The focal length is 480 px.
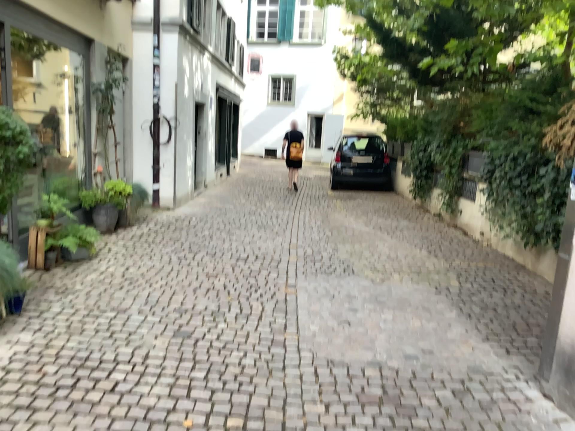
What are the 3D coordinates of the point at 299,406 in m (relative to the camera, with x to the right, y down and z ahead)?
(0.08, 1.01, 2.52)

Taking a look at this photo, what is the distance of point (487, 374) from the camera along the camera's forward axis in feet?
9.66

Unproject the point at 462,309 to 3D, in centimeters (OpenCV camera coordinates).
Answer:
(155, 81, 410)

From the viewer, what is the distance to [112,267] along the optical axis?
464cm

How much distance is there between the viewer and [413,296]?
14.4ft

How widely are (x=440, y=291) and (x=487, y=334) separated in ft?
3.29

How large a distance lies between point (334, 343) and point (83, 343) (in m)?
1.66

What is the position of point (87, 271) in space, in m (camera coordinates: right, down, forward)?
(-1.82, 0.52, 4.45)

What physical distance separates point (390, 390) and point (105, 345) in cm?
178

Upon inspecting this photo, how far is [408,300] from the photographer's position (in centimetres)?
427

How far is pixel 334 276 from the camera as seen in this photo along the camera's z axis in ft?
16.1

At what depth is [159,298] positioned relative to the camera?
3.92m

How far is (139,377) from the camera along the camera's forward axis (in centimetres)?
268

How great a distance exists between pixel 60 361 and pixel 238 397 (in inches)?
42.7

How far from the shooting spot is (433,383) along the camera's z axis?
2.83 m

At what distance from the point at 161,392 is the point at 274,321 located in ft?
4.11

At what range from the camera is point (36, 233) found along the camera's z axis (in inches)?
171
